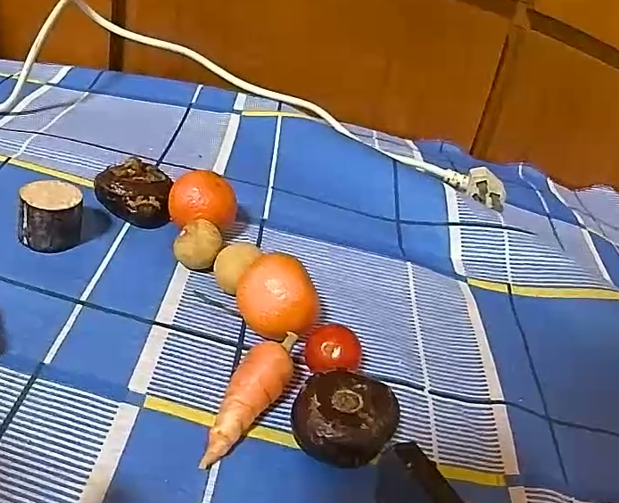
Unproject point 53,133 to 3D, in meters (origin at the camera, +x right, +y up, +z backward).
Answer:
(-0.184, 0.090, -0.364)

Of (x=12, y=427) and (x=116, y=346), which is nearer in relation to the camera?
(x=12, y=427)

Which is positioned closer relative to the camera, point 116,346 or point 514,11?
point 116,346

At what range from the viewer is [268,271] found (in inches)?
9.68

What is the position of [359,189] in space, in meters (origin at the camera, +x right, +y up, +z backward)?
(0.038, 0.045, -0.403)

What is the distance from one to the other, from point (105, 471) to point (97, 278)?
113 millimetres

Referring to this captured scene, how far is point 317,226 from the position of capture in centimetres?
35.4

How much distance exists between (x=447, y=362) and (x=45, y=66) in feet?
1.459

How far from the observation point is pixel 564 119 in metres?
0.542

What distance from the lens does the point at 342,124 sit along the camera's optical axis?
1.717 ft

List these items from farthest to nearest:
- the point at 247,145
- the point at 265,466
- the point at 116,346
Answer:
the point at 247,145, the point at 116,346, the point at 265,466

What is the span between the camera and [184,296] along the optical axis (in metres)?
0.265

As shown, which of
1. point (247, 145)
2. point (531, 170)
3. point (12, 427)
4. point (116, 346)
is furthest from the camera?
point (531, 170)

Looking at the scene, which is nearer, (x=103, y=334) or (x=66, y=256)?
(x=103, y=334)

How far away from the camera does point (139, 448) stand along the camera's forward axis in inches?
7.30

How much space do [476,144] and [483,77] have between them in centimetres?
7.3

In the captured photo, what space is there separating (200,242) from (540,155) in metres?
0.439

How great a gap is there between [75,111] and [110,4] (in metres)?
0.154

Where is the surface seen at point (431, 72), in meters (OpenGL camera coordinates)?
(0.129, 0.174, -0.521)

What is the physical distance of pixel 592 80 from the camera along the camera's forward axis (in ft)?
1.700

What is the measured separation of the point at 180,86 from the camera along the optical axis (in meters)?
0.481

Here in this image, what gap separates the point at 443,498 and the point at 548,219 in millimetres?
445

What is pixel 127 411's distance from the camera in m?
0.198
